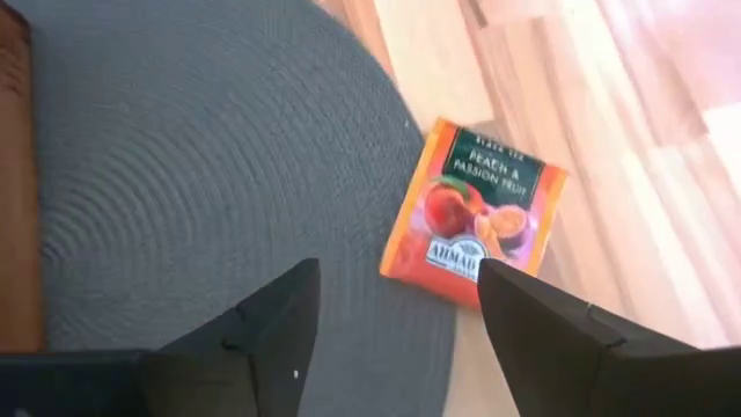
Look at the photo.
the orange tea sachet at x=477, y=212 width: 6.4 cm.
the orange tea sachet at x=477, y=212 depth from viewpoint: 16.2 cm.
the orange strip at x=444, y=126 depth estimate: 17.2 cm.
